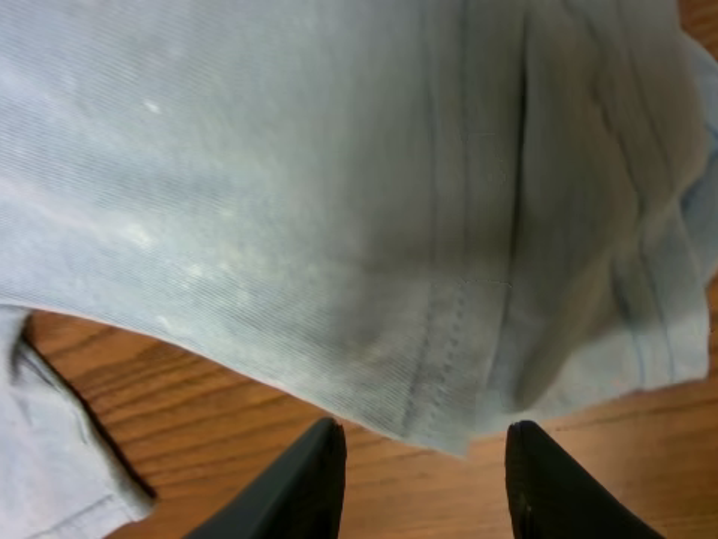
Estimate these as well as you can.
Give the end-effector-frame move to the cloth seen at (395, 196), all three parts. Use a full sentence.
From the current fingertip position, the cloth seen at (395, 196) is reached by moving 0.7 cm to the left, 3.5 cm up and 5.2 cm forward.
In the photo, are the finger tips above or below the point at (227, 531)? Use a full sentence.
The finger tips appear above the point at (227, 531) in the photo.
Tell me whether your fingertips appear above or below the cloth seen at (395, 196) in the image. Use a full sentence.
In the image, the fingertips are below the cloth seen at (395, 196).
